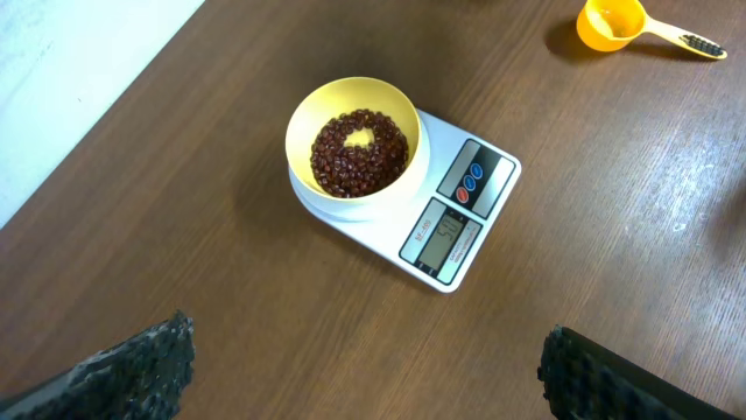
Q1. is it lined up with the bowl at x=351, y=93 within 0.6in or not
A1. Nope

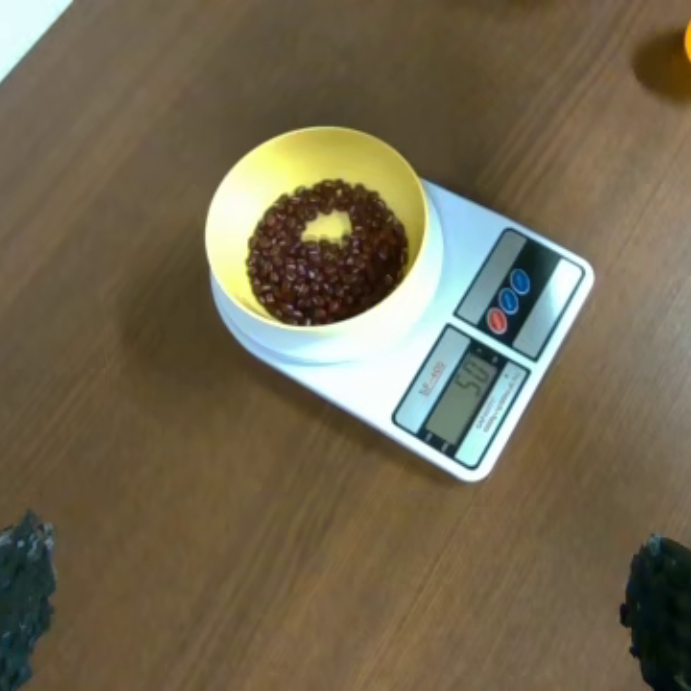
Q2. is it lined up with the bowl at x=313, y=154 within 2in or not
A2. Yep

